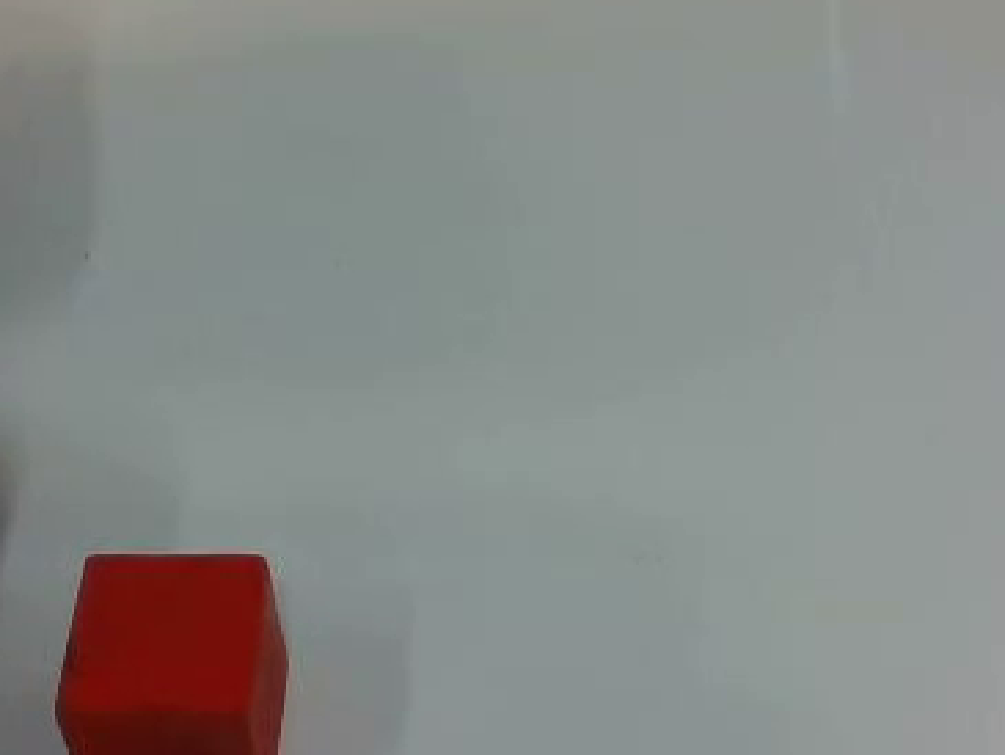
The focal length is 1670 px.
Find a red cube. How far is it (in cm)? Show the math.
Pixel: (172, 684)
Opposite edges: (61, 681), (284, 681)
Size in the image = 284 - 61 = 223 px
Real size ~ 6.0 cm
Distance from the camera = focal length * real size / size in the image = 1670 * 6.0 / 223 = 44.9 cm
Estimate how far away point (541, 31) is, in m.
0.664
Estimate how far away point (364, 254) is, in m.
0.584
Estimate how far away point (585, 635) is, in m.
0.477
